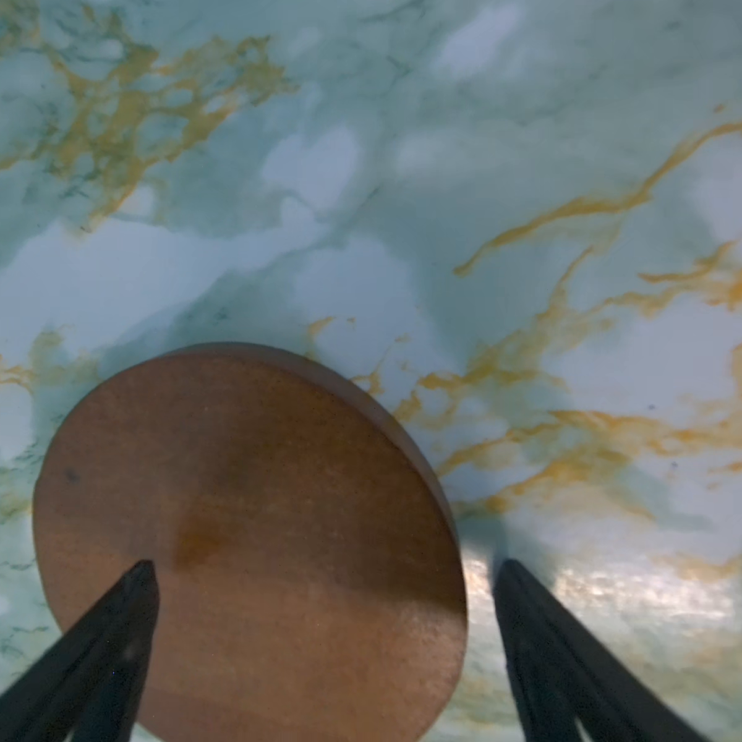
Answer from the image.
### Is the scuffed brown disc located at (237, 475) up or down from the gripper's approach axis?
Up

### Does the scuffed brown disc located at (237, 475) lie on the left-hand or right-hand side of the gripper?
Left

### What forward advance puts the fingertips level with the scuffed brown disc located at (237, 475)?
0.9 centimeters

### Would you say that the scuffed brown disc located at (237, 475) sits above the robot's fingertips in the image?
Yes

